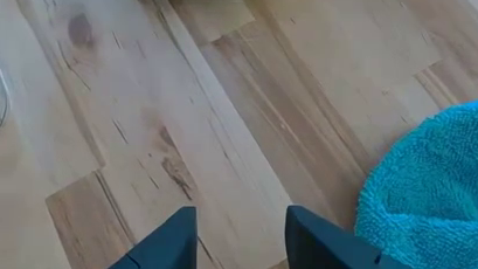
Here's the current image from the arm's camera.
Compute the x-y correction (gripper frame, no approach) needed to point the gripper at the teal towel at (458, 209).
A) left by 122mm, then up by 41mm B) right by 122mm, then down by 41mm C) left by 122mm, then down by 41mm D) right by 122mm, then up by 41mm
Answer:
B
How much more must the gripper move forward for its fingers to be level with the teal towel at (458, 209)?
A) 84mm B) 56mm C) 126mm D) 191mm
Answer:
A
